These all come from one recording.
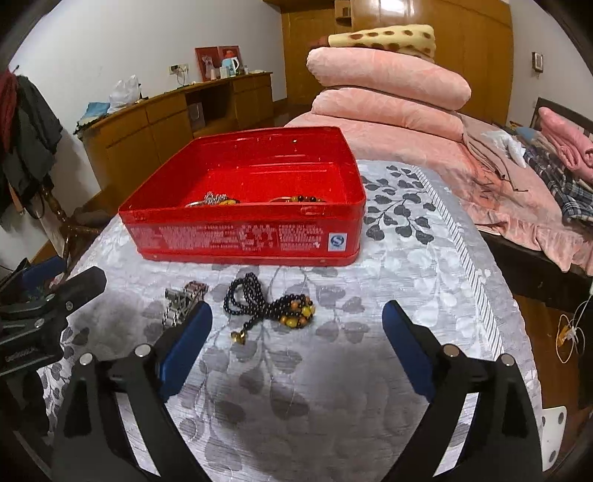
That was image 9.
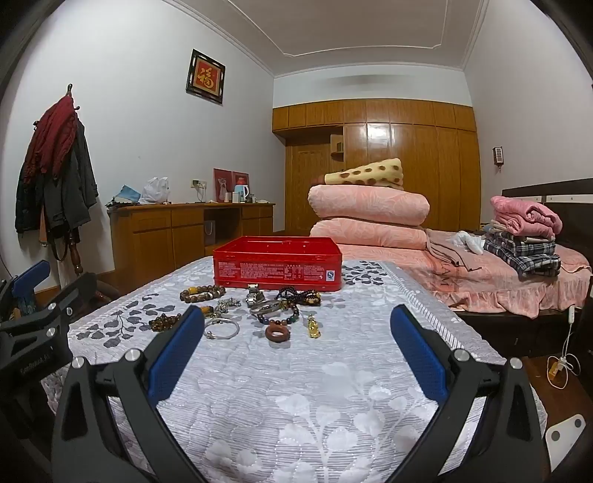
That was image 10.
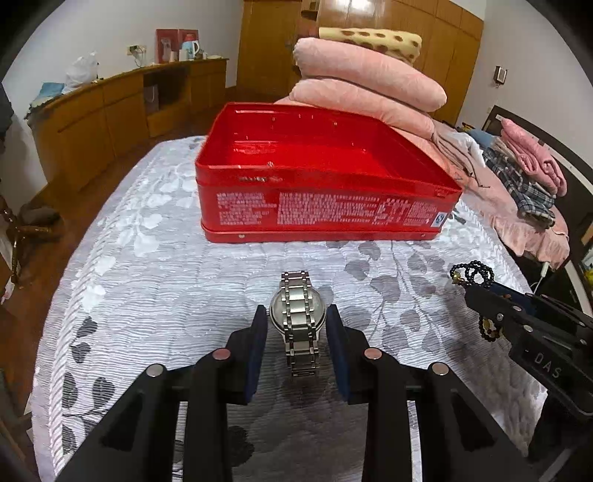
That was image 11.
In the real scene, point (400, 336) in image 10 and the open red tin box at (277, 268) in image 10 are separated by 32 cm, point to point.
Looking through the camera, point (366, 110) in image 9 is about 74 cm away.
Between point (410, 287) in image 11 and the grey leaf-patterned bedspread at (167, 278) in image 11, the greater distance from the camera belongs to point (410, 287) in image 11.
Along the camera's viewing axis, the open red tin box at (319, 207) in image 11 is 17 cm out.
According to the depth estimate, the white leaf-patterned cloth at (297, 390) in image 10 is 17 cm from the camera.
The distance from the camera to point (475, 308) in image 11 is 13 cm.
